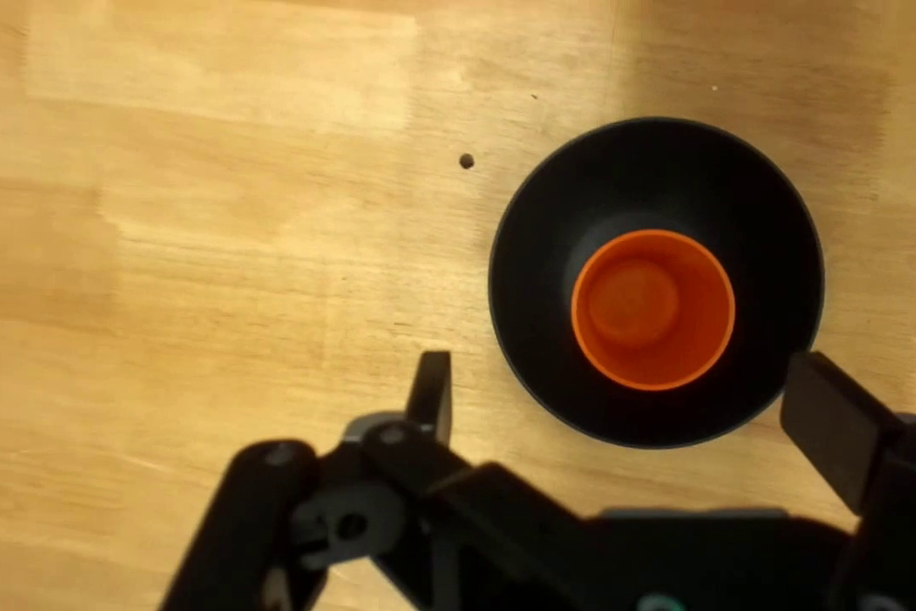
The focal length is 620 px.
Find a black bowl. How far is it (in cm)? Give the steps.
Location: (752, 220)
Edges: (488, 283), (823, 283)
Apparent span = 823 - 488 = 335 px
Real span ≈ 17.4 cm
Distance = focal length * real span / apparent span = 620 * 17.4 / 335 = 32.2 cm
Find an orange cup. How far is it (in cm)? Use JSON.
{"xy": [650, 311], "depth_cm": 38.7}
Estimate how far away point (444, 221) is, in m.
0.410
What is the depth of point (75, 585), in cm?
44.9
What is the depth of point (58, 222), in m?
0.440
